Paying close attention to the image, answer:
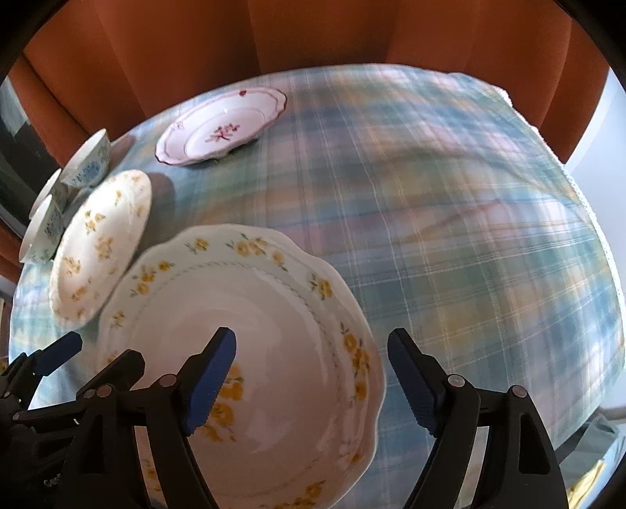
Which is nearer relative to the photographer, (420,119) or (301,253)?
(301,253)

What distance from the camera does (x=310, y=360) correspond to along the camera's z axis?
0.14 m

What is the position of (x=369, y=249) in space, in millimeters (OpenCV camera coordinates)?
(43, -15, 177)

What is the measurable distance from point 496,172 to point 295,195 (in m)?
0.22

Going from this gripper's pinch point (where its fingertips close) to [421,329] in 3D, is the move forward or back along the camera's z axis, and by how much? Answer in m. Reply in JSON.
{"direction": "forward", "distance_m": 0.020}

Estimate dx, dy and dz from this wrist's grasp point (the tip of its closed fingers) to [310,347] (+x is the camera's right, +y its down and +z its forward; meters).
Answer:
(-0.002, 0.011, 0.013)

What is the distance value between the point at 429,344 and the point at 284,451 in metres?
0.12

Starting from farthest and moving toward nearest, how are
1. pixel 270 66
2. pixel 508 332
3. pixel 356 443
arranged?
pixel 270 66 > pixel 508 332 > pixel 356 443

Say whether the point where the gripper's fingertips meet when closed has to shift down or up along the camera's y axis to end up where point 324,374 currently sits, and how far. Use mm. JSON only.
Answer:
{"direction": "down", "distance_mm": 26}

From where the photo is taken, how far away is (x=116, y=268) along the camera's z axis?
0.519 ft

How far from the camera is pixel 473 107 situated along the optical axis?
265 mm

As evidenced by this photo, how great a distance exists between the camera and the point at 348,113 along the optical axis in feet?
0.85

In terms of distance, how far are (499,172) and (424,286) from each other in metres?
0.18

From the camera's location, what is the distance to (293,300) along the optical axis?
0.493 ft

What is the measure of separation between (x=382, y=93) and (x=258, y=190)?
0.832 ft

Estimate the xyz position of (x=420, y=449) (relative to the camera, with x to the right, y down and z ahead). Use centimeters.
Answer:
(7.3, 12.0, 11.5)

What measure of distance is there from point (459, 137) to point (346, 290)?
263 mm

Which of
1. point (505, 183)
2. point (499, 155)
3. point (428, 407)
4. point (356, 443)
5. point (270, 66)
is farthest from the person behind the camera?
point (270, 66)

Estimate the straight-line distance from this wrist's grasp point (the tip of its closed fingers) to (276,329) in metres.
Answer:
0.03

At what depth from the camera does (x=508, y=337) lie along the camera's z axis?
0.13 m

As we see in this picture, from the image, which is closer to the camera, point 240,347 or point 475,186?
point 240,347

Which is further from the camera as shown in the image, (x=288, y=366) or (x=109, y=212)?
(x=109, y=212)

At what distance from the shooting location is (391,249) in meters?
0.17

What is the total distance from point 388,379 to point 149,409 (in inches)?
5.31

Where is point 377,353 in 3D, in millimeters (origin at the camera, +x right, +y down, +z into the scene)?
(34, 43, 114)

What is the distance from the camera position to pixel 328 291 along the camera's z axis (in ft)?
0.44

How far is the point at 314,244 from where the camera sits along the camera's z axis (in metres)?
0.18
